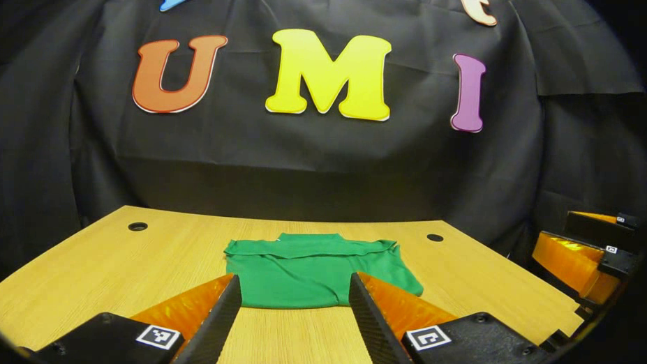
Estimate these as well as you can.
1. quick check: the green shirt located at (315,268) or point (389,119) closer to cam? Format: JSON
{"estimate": "green shirt located at (315,268)"}
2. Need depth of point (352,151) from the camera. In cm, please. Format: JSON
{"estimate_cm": 59.3}
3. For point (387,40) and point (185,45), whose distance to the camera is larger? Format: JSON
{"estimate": "point (387,40)"}
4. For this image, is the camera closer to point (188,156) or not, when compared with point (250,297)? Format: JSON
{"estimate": false}
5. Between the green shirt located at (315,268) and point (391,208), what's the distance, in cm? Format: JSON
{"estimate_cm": 35.4}
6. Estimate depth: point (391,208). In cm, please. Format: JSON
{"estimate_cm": 66.8}
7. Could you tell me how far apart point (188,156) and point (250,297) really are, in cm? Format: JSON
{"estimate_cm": 43.8}
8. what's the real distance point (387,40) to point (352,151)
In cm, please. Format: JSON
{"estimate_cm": 40.6}
